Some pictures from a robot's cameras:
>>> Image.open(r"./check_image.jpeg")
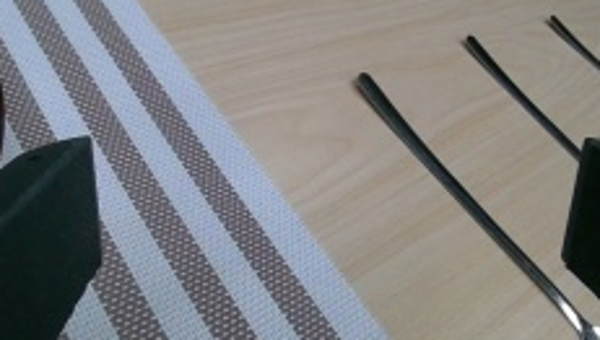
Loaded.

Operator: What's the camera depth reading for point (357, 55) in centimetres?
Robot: Somewhere near 27.0 cm.
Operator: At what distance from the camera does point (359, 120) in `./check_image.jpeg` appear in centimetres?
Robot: The depth is 24.1 cm.
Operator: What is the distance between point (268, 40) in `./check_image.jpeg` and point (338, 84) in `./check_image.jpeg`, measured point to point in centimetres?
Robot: Just about 3.8 cm.
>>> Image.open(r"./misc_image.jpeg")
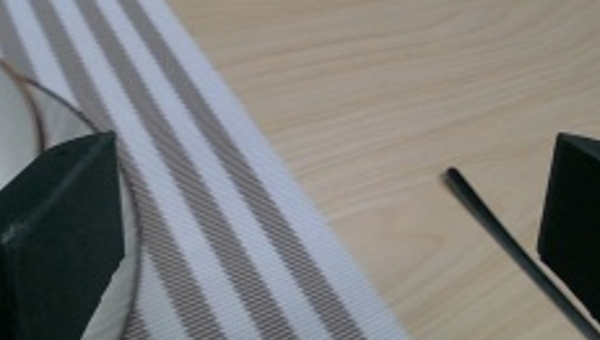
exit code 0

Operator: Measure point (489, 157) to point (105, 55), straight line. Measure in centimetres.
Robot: Approximately 20.1 cm.
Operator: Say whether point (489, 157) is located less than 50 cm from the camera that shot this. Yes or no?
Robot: Yes
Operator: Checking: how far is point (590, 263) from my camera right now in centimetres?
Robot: Its depth is about 8.9 cm.
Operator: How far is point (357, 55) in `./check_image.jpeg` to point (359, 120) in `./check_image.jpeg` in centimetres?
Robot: 4.5 cm or so.
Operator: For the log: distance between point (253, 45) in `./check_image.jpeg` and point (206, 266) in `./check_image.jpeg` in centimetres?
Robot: Best guess: 11.3 cm.
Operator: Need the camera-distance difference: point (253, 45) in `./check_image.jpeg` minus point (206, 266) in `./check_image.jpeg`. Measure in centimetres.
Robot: That's about 7.3 cm.
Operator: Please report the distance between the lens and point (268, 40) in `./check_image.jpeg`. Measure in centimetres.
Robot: Approximately 25.5 cm.
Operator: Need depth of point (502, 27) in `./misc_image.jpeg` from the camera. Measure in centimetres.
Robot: I'd estimate 38.7 cm.
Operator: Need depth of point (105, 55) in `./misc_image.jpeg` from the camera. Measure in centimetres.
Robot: Point (105, 55) in `./misc_image.jpeg` sits about 27.5 cm away.
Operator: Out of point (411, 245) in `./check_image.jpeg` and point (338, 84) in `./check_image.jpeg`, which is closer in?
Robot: Point (411, 245) in `./check_image.jpeg` is in front.
